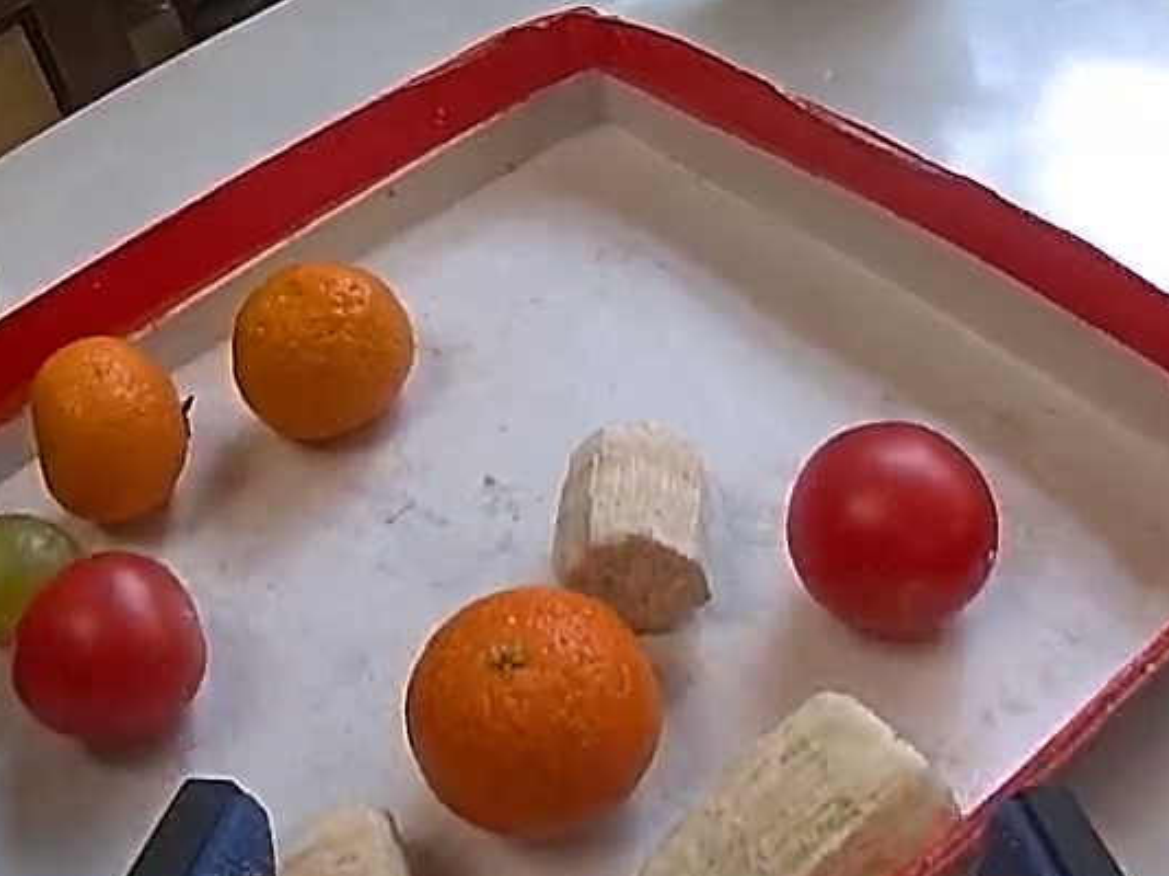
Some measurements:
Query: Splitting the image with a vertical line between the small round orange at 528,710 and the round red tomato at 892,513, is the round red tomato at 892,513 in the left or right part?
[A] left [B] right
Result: [B]
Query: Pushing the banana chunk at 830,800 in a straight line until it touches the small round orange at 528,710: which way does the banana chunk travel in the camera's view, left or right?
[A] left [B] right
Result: [A]
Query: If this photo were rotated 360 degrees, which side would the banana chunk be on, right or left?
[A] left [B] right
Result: [B]
